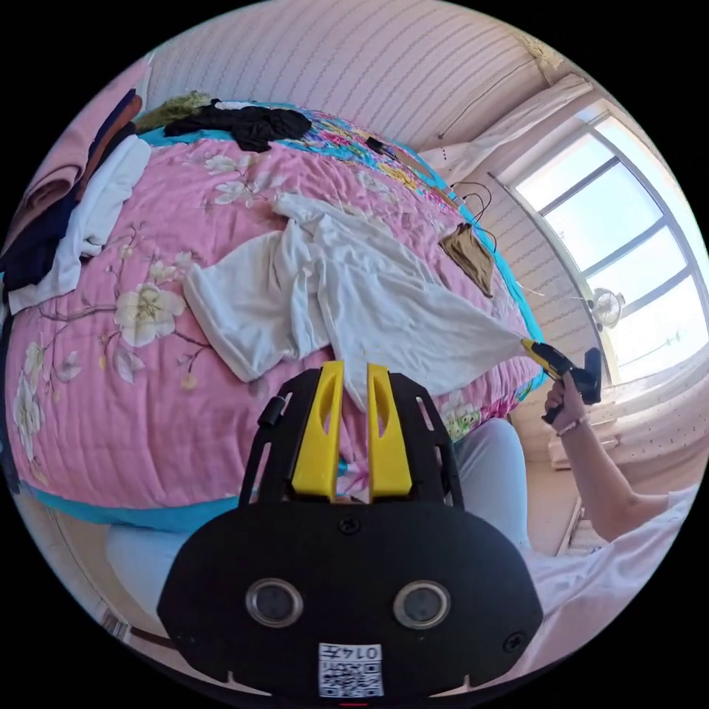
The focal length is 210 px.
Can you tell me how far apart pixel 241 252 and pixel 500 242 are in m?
1.817

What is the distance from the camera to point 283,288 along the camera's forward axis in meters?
0.239

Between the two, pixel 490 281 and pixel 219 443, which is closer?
pixel 219 443

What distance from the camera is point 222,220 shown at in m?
0.236

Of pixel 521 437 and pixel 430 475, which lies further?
pixel 521 437

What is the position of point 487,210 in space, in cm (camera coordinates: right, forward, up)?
(108.9, 125.1, 125.5)

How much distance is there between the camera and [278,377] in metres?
0.206

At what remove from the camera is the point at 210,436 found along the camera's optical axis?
0.160 metres

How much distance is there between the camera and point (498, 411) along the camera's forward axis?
0.453m

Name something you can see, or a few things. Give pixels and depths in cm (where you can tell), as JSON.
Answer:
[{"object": "white short sleeve shirt", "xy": [347, 295], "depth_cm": 27.7}, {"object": "pink flowered bedspread", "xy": [111, 413]}, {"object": "bright window", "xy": [628, 244]}]

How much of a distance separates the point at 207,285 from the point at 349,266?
0.647 ft

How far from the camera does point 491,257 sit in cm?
68.0

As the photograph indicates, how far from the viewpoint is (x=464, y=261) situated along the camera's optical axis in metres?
0.546

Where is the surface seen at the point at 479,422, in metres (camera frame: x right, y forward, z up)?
(0.266, 0.395, -0.130)

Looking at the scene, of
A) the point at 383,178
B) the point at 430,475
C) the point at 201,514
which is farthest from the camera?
the point at 383,178

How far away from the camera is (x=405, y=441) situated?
7.5 centimetres

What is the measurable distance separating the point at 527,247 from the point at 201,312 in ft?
6.016

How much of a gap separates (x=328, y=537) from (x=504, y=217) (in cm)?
199.3
